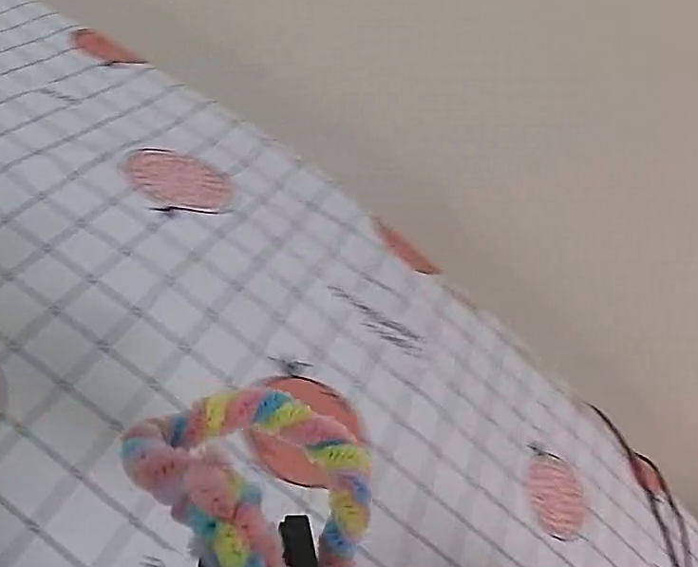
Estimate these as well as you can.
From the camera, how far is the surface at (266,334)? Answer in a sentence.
The surface at (266,334) sits 0.310 m from the camera.

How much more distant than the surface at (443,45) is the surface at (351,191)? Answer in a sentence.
The additional distance from the camera to the surface at (351,191), beyond the surface at (443,45), is 0.075 m.

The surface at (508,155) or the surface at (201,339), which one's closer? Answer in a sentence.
Of the two, the surface at (201,339) and the surface at (508,155), the one nearest the camera is the surface at (201,339).

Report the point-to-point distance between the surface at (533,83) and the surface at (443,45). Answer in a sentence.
distance from the surface at (533,83) to the surface at (443,45) is roughly 0.073 m

